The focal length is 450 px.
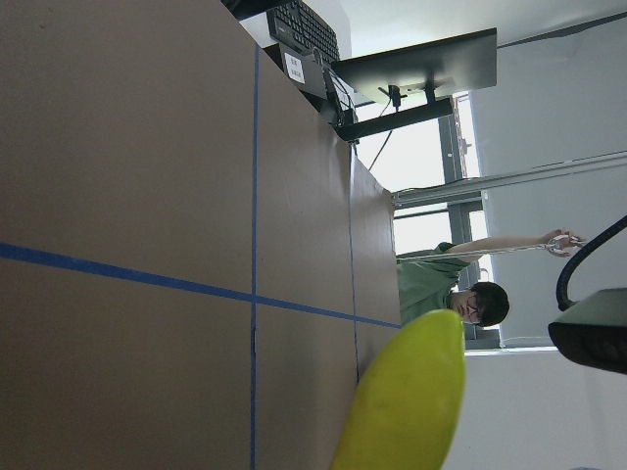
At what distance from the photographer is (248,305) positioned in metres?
0.588

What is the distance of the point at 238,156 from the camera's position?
0.613 meters

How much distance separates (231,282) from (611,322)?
1.407 ft

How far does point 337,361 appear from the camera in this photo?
842mm

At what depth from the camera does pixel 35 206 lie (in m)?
0.338

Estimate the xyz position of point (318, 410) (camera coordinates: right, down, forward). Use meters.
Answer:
(0.009, 0.283, 0.741)

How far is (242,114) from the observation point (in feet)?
2.081

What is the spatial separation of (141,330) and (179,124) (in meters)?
0.228

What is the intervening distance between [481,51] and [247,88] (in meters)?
0.530

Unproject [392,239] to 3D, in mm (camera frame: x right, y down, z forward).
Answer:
(234, 7, 1348)

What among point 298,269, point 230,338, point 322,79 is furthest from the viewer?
point 322,79

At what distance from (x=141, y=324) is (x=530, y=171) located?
3.846ft

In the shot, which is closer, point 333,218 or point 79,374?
point 79,374

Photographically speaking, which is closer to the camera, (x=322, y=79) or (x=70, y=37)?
(x=70, y=37)

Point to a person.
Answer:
[470, 300]

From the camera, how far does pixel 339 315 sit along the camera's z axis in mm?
881

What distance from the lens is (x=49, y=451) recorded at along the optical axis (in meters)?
0.324

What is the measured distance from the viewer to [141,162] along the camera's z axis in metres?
0.444
